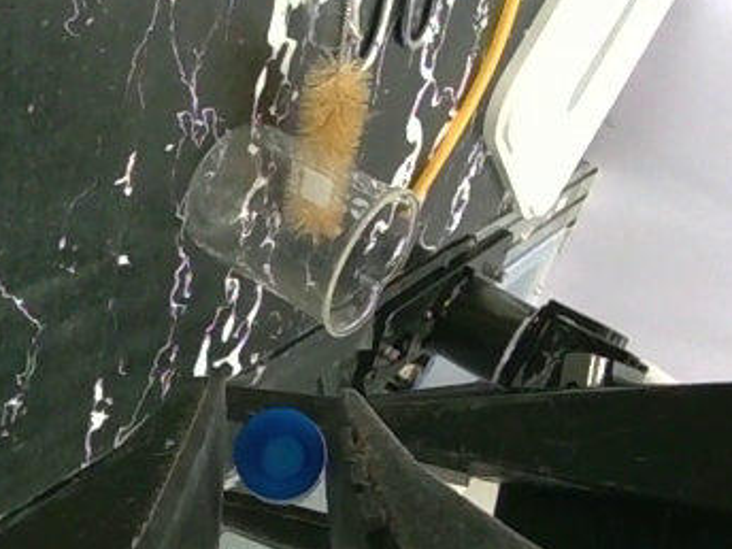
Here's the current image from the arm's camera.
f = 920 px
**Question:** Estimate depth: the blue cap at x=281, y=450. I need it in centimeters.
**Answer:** 13.4

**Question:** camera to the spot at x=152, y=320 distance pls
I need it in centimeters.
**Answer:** 35.2

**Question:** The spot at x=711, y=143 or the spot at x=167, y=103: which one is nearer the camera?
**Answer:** spot at x=167, y=103

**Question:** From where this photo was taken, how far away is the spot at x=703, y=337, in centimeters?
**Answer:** 88.0

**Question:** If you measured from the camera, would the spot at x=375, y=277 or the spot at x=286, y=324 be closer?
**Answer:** spot at x=375, y=277

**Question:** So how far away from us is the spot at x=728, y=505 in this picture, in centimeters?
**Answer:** 14.5

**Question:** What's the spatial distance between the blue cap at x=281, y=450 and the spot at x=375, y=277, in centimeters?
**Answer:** 21.6

